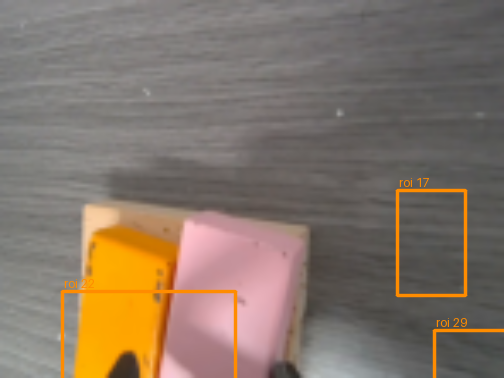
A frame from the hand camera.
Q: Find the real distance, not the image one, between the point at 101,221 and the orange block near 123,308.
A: About 30mm.
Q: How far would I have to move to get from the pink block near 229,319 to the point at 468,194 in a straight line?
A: About 67mm.
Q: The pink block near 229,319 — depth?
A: About 98mm.
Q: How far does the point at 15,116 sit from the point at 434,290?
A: About 162mm.
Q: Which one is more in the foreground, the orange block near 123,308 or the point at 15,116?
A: The orange block near 123,308.
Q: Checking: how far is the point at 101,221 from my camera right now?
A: About 127mm.
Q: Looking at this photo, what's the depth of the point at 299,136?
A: About 118mm.
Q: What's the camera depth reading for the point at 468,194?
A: About 107mm.
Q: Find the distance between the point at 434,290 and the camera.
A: About 111mm.
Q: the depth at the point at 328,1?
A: About 112mm.
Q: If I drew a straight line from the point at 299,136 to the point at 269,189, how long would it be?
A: About 17mm.
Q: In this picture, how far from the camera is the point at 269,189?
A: About 123mm.
